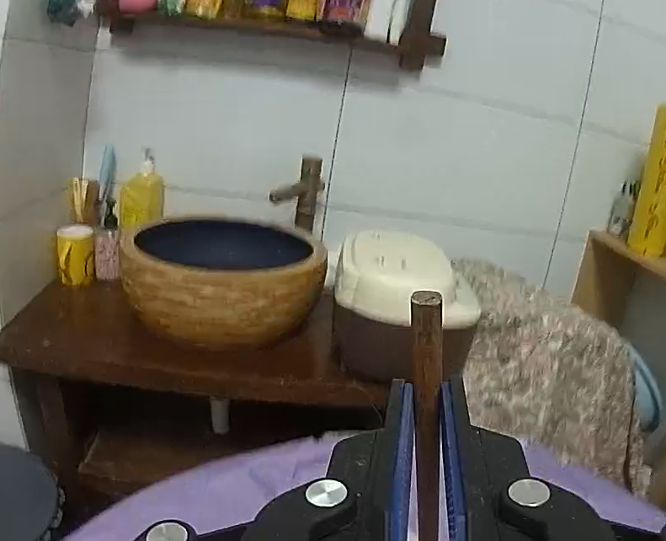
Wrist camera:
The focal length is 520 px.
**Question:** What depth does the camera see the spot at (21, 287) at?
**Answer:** The spot at (21, 287) lies at roughly 86.1 cm from the camera.

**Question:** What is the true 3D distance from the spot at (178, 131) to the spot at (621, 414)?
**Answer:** From the spot at (178, 131) to the spot at (621, 414) it is 110.7 cm.

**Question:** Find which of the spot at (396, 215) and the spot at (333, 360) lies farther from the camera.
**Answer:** Between the spot at (396, 215) and the spot at (333, 360), the greater distance from the camera belongs to the spot at (396, 215).

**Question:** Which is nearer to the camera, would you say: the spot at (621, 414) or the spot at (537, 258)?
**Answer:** Comparing how far the spot at (621, 414) and the spot at (537, 258) are from the camera, the nearer is the spot at (621, 414).

